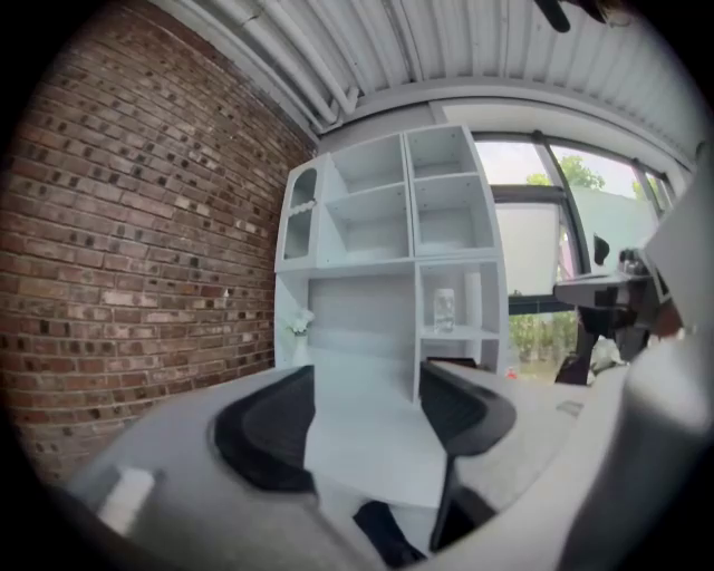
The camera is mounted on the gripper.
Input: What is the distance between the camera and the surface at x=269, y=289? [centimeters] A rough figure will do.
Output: 89 cm
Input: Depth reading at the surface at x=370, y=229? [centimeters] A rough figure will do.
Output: 88 cm
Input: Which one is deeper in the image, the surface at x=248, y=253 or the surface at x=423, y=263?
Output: the surface at x=248, y=253
